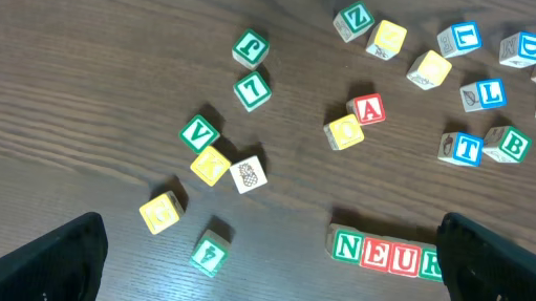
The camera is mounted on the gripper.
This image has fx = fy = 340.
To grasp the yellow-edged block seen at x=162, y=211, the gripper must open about 4 centimeters.
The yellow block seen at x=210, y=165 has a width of 3 centimeters.
